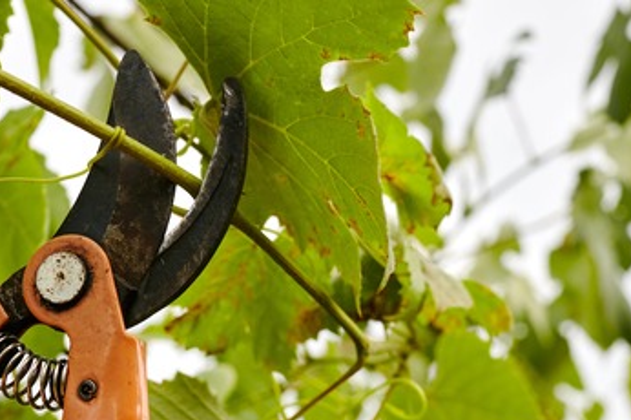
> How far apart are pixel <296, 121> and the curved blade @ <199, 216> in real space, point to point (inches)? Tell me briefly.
Taking depth into account, pixel <296, 121> and the curved blade @ <199, 216> are 1.6 inches apart.
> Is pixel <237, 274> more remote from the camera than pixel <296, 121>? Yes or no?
Yes.
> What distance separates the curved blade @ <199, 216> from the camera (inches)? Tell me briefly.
Relative to the camera, the curved blade @ <199, 216> sits at a depth of 20.1 inches.
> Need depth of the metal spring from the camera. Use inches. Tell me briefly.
The metal spring lies at roughly 19.1 inches from the camera.
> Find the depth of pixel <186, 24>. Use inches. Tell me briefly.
The camera sees pixel <186, 24> at a depth of 21.2 inches.
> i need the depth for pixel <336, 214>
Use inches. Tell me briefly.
Pixel <336, 214> sits 21.0 inches from the camera.
